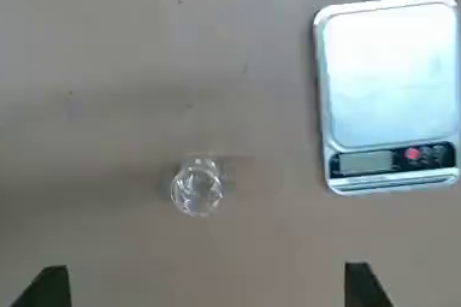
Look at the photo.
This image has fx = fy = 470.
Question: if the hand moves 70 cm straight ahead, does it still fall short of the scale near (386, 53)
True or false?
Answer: False

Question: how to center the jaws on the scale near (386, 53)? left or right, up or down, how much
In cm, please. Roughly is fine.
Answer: 16 cm to the right and 7 cm up

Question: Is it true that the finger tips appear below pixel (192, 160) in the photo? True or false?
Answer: True

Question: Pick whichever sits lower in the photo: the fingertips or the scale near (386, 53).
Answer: The fingertips

